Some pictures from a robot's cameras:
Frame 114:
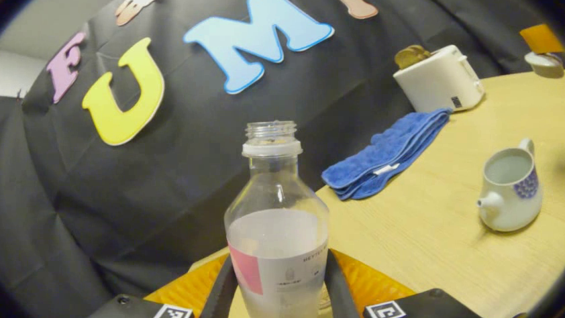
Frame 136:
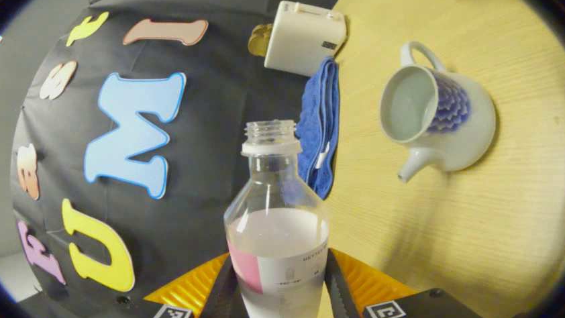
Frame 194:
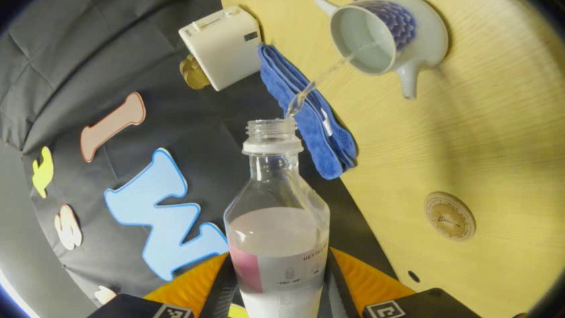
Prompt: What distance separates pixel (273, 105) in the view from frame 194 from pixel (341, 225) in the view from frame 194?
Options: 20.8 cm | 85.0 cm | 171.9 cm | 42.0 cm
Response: 42.0 cm

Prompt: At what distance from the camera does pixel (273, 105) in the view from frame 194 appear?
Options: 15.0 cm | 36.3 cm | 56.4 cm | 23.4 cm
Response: 56.4 cm

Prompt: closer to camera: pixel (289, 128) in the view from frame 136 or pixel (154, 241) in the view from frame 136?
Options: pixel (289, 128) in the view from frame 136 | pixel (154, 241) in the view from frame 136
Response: pixel (289, 128) in the view from frame 136

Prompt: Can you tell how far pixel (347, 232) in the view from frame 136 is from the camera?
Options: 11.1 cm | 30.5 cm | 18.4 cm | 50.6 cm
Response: 30.5 cm

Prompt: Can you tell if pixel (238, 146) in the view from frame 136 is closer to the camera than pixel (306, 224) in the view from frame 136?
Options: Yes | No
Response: No

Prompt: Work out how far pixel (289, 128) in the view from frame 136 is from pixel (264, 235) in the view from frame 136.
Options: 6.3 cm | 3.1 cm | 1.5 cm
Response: 6.3 cm

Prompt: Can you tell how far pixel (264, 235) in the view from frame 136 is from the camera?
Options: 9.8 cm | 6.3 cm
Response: 9.8 cm

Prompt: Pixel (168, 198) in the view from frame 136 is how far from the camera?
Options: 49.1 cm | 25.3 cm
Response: 49.1 cm

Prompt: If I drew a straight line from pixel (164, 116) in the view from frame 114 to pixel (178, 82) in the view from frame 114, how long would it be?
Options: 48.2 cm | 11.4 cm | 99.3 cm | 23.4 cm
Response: 11.4 cm

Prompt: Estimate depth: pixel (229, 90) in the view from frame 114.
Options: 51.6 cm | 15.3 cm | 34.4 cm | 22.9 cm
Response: 51.6 cm

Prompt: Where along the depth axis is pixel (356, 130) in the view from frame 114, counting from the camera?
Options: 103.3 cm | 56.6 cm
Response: 56.6 cm

